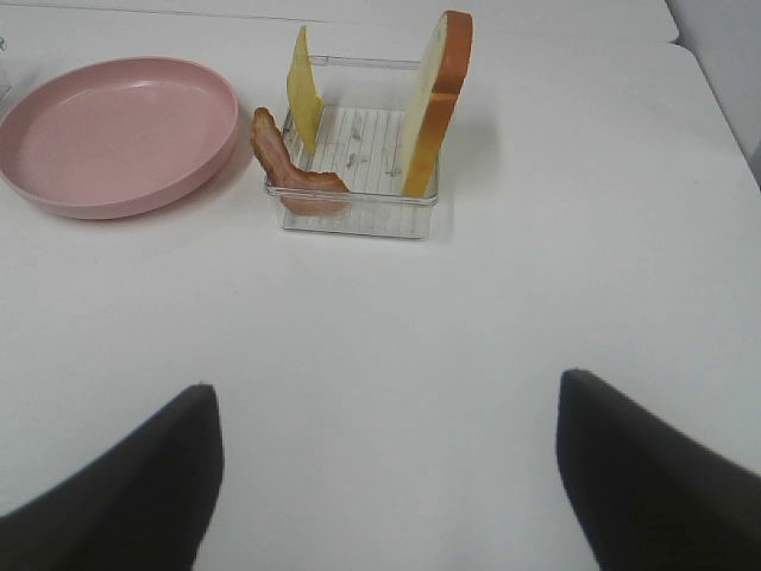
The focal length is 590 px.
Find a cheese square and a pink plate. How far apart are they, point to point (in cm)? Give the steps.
Cheese square: at (304, 101), depth ≈ 52.8 cm
Pink plate: at (71, 202), depth ≈ 48.5 cm
Offset across the image ≈ 20.5 cm
Depth offset = 52.8 − 48.5 = 4.3 cm
Straight-line distance = √(offset across the image² + depth offset²) = √(20.5² + 4.3²) = 20.9 cm
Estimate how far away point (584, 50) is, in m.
0.662
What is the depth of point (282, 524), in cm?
33.5
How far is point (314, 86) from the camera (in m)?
0.554
